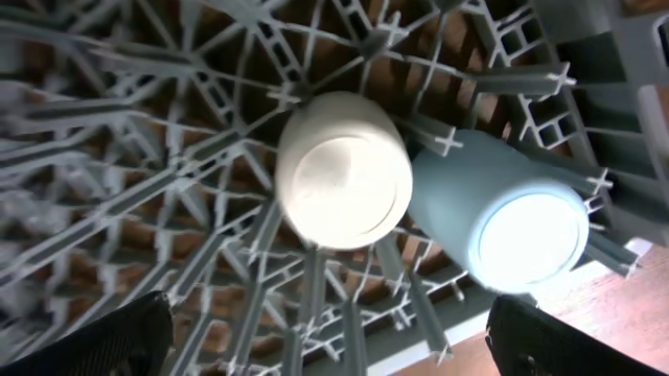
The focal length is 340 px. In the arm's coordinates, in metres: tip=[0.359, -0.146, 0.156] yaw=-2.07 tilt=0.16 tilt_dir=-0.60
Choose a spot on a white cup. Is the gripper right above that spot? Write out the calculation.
White cup: pixel (343, 171)
Where the gripper would land: (329, 230)
Error right in the image ≈ 0.006 m
Error up in the image ≈ 0.027 m
Image right, in the arm's axes = (cos(yaw), sin(yaw)) = (cos(-2.07), sin(-2.07)) = (-0.479, -0.878)
Image up, in the arm's axes = (-sin(yaw), cos(yaw)) = (0.878, -0.479)
Move = error right × image right + error up × image up = 0.006 × (-0.479, -0.878) + 0.027 × (0.878, -0.479) = (0.021, -0.018) m
Goal = tip + move = (0.359, -0.146) + (0.021, -0.018) = (0.380, -0.164) m
Length of the move = √(0.021² + (-0.018)²) = 0.028 m
Lined up (within 0.02 m)? 0.028 ≥ 0.02, so no
